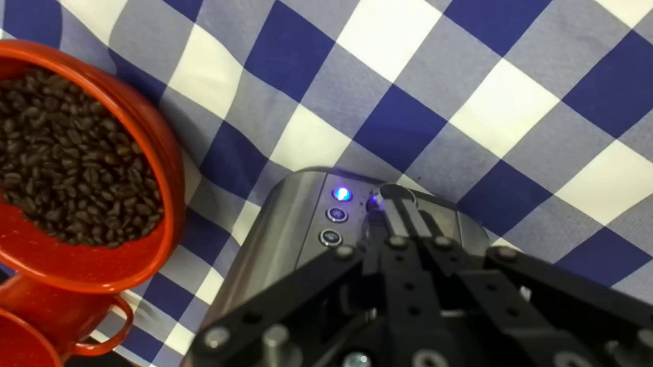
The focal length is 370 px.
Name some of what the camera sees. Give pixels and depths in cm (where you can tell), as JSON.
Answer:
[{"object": "blue light", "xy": [342, 193], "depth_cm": 21.6}, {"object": "round knob", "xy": [397, 191]}]

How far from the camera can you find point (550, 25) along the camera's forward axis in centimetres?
19.2

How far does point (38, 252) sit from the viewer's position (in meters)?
0.266

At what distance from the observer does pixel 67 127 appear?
23.9cm

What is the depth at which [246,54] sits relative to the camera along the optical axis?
229 millimetres

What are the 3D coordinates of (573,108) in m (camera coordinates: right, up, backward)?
(0.137, 0.042, -0.208)

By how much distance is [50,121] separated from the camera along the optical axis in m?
0.240

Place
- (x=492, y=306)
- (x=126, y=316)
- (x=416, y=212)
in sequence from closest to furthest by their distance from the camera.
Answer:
(x=492, y=306), (x=416, y=212), (x=126, y=316)

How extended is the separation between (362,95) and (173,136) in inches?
4.79

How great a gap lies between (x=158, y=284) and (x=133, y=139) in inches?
6.32

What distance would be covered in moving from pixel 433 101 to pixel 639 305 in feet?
0.486

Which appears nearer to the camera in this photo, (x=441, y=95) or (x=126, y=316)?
(x=441, y=95)

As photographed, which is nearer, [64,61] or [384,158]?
[64,61]

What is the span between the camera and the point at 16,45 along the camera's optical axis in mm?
186

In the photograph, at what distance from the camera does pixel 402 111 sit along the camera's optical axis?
22.7 centimetres

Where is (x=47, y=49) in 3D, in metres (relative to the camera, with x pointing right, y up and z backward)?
(-0.143, 0.069, -0.192)

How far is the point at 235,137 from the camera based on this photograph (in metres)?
0.257

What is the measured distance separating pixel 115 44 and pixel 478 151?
23.5 cm
